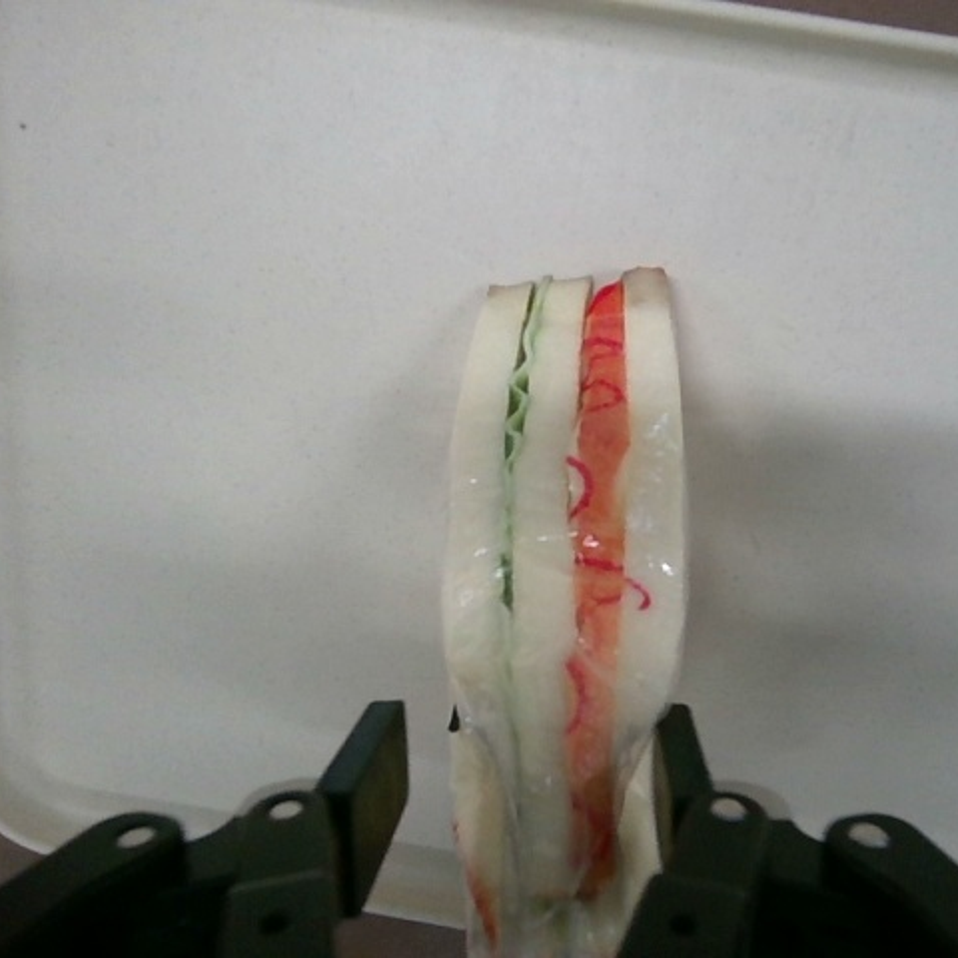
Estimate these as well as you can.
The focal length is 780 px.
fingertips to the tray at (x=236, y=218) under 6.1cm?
No.
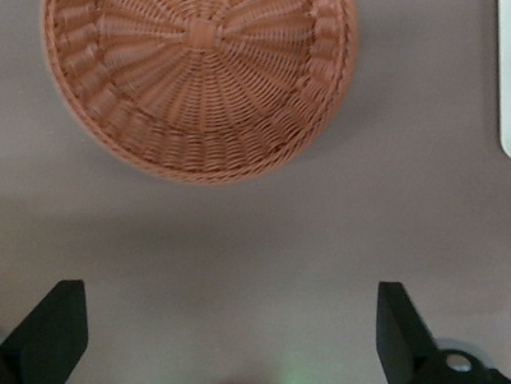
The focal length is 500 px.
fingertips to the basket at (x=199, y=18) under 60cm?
Yes.
